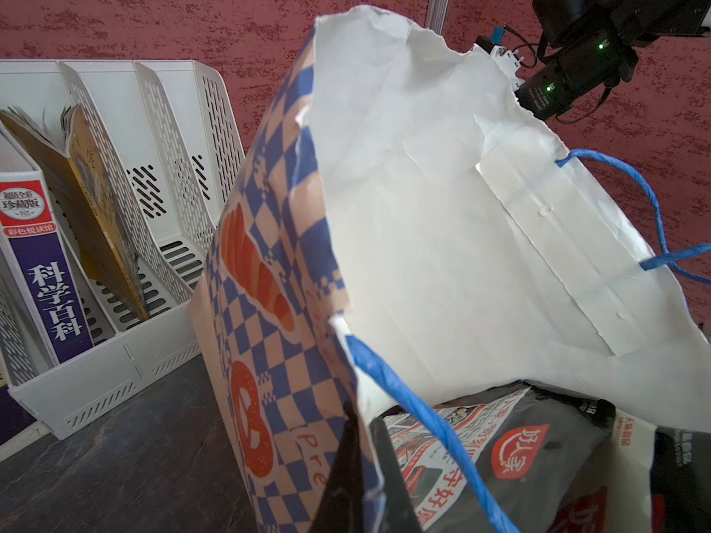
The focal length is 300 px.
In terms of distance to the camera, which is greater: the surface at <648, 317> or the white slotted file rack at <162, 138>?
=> The white slotted file rack at <162, 138>
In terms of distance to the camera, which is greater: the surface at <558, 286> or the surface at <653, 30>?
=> The surface at <653, 30>
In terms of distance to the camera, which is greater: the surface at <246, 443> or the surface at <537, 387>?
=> The surface at <537, 387>
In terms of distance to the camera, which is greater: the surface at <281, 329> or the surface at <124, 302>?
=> The surface at <124, 302>
